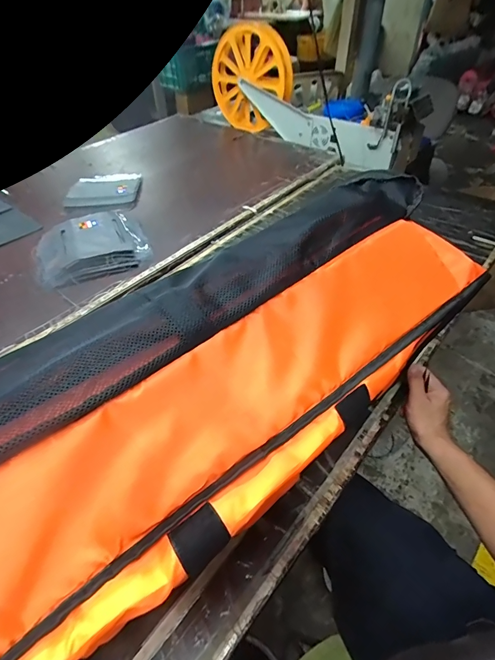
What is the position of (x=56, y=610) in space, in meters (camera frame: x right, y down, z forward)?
(-0.126, 0.185, 0.234)

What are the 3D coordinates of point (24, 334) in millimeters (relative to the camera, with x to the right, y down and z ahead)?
(-466, 9, 742)

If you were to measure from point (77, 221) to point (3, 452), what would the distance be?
883mm

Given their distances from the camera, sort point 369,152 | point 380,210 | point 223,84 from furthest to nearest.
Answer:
1. point 223,84
2. point 369,152
3. point 380,210

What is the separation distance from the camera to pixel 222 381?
0.305 meters

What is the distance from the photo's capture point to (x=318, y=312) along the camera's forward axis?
33.9 cm

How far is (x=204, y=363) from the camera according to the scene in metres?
0.303

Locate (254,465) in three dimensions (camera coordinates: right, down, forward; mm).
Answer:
(6, 113, 297)

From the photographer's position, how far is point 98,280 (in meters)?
0.848

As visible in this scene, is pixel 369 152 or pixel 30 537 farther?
pixel 369 152

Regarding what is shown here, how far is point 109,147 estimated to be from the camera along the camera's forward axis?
1557 millimetres

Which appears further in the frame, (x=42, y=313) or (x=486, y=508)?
(x=42, y=313)

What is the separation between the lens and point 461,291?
0.382 metres

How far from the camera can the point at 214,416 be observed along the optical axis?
0.977 feet

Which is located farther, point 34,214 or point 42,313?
point 34,214

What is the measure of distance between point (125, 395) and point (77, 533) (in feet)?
0.321

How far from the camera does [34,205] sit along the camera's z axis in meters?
1.165

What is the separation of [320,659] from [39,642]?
463mm

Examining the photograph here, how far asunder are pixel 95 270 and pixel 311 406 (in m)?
0.721

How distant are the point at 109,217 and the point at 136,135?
94.3 cm

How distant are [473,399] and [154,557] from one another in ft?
4.984

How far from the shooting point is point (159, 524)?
27.2 centimetres

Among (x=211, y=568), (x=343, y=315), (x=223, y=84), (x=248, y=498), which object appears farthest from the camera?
(x=223, y=84)
